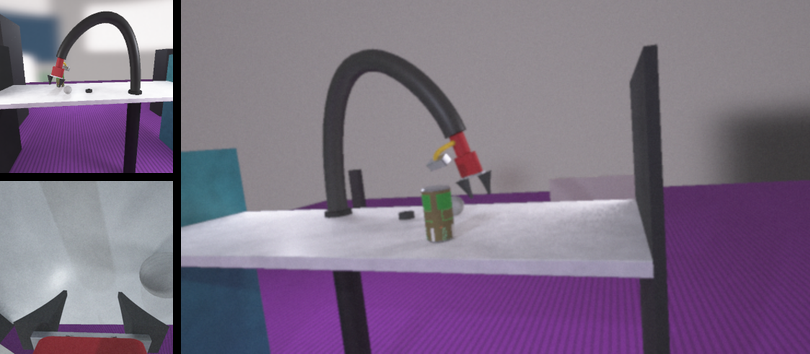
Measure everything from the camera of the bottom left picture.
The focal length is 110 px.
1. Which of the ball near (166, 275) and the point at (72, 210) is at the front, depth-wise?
The ball near (166, 275) is closer.
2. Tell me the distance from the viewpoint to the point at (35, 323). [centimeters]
9.0cm from the camera.
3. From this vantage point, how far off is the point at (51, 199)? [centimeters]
It's about 15.3cm away.
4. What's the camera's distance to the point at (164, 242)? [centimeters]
It's roughly 14.0cm from the lens.
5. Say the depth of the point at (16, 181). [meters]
It's 0.153m away.
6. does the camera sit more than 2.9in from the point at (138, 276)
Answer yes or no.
Yes
